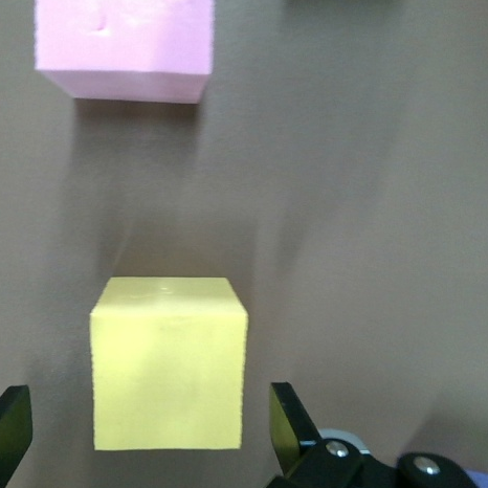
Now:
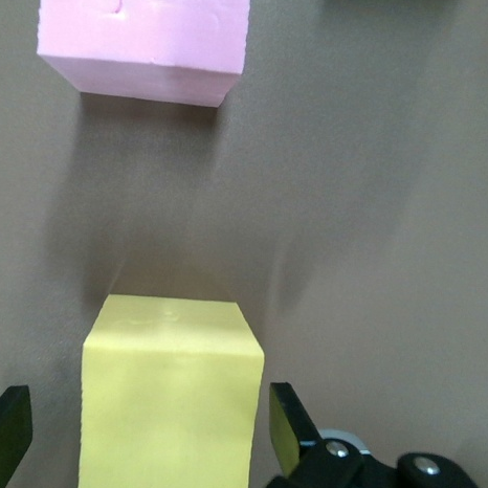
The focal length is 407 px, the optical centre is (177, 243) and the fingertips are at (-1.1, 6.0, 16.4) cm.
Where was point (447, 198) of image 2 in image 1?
[414, 171]
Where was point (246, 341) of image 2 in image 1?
[232, 305]
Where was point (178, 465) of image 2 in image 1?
[179, 416]
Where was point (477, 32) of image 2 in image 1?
[424, 22]
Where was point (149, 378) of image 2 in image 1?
[148, 340]
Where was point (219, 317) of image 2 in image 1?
[209, 289]
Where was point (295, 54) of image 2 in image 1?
[263, 52]
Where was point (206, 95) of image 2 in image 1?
[184, 94]
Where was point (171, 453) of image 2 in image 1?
[172, 405]
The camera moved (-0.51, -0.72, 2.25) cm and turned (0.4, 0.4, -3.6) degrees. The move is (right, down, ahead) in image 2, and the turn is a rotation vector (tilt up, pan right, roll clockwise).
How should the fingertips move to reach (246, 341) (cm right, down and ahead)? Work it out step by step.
In image 1: (232, 305)
Lens distortion: small
Corrected for the turn = (232, 305) rotated by (-0.4, -0.4, 3.6) degrees = (225, 311)
Shift in y = 311 - 341 = -30 px
Pixels from centre = 311 - 243 = 68 px
Depth = (focal length × move down - pixels from centre × move ahead) / shift = (407 × (-0.72) - 68 × 2.25) / (-30) = (-293.04 - 153) / (-30) = -446.04 / (-30) = 14.9 cm
Right of the camera = (x - centre x) × depth / focal length = (246 - 177) × 14.9 / 407 = 2.5 cm
Down from the camera = (y - centre y) × depth / focal length = (341 - 243) × 14.9 / 407 = 3.6 cm
From the fingertips = (right, down, depth) - fingertips = (2.5, 3.6, 14.9) - (-1.1, 6.0, 16.4) = (3.6, -2.4, -1.5) cm
Is that point where the fingertips would close? no
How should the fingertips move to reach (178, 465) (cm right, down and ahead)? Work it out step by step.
In image 1: (179, 416)
Lens distortion: small
Corrected for the turn = (179, 416) rotated by (-0.4, -0.4, 3.6) degrees = (165, 419)
Shift in y = 419 - 465 = -46 px
Pixels from centre = 419 - 243 = 176 px
Depth = (focal length × move down - pixels from centre × move ahead) / shift = (407 × (-0.72) - 176 × 2.25) / (-46) = (-293.04 - 396) / (-46) = -689.04 / (-46) = 15.0 cm
Right of the camera = (x - centre x) × depth / focal length = (178 - 177) × 15.0 / 407 = 0.0 cm
Down from the camera = (y - centre y) × depth / focal length = (465 - 243) × 15.0 / 407 = 8.2 cm
From the fingertips = (right, down, depth) - fingertips = (0.0, 8.2, 15.0) - (-1.1, 6.0, 16.4) = (1.1, 2.2, -1.4) cm
Is that point where the fingertips would close? no
